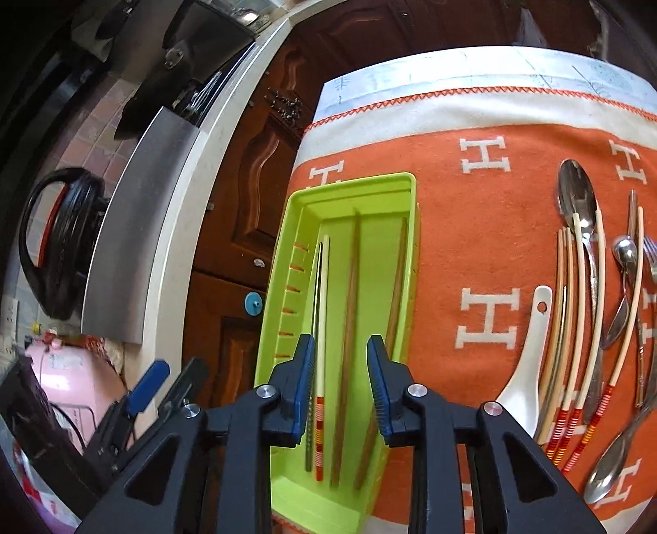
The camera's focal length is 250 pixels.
From the camera's point of view, how much farther is the spot at pixel [300, 76] than the spot at pixel [428, 219]? A rough figure will do. Use a full sentence.

Seen from the camera, the spot at pixel [300, 76] lies further off than the spot at pixel [428, 219] by about 13 in.

The spot at pixel [222, 230]: more than 20 in from the lens or not? Write 1 for yes and 0 for no.

0

At what distance from the camera does the spot at pixel [209, 262] appear? A rough figure will do. Use a full sentence.

Looking through the camera, the spot at pixel [209, 262] is about 13 in away.

Would you say the spot at pixel [467, 226] or the spot at pixel [284, 340] is farther from the camera? Use a full sentence.

Of the spot at pixel [467, 226] and the spot at pixel [284, 340], the one sitting further away is the spot at pixel [284, 340].

Report the depth value at the spot at pixel [313, 415]. A rough figure will do. Use a full sentence.

The spot at pixel [313, 415] lies at roughly 8 in from the camera.

